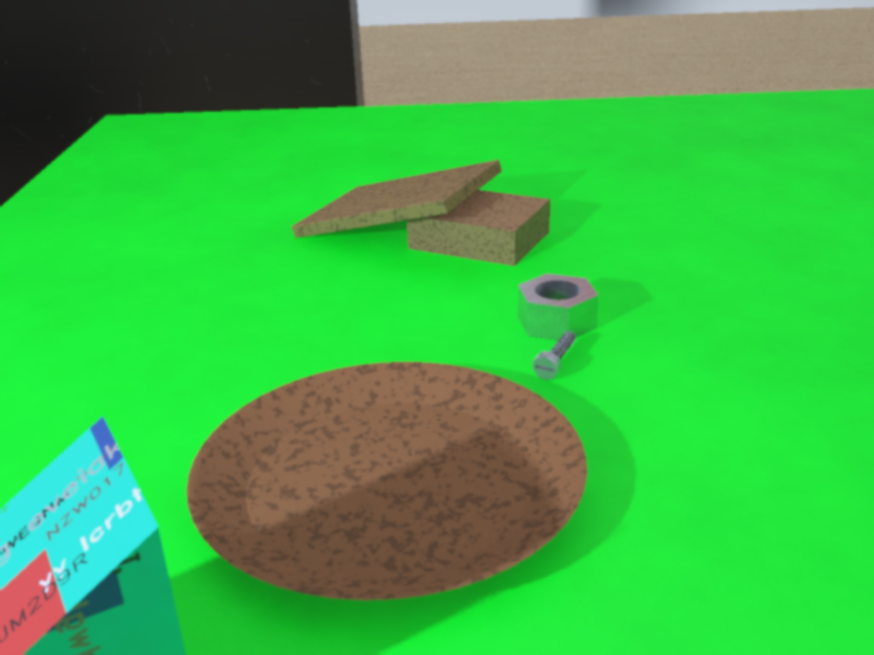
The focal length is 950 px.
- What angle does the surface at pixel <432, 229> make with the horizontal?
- 90 degrees
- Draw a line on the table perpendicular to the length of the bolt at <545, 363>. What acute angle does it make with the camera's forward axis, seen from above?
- 63 degrees
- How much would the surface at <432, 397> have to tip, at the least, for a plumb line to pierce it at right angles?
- 24 degrees
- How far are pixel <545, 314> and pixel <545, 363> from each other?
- 3.6 centimetres
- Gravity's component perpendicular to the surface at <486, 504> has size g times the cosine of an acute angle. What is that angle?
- 0 degrees
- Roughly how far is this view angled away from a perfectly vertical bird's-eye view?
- 62 degrees
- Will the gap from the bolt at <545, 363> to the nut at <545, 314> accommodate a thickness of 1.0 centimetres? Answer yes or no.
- No
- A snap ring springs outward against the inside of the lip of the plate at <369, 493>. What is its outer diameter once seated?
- 13.2 centimetres
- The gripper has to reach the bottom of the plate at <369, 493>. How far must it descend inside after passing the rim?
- 0.8 centimetres
